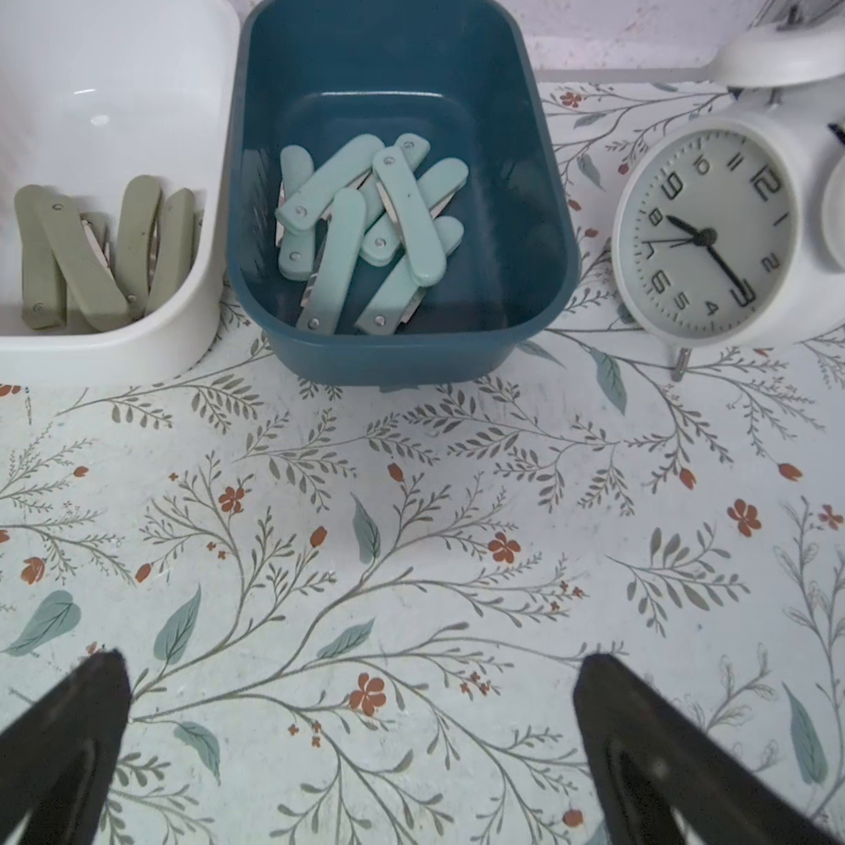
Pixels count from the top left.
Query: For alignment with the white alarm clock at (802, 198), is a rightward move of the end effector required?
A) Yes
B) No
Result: A
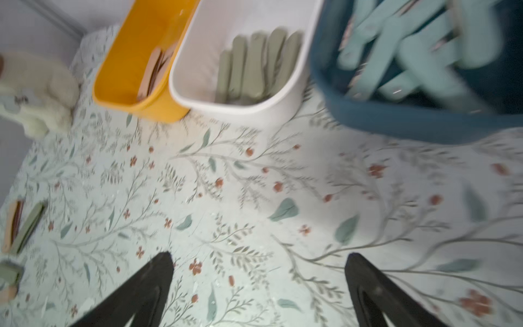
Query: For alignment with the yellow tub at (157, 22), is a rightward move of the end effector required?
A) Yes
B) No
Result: B
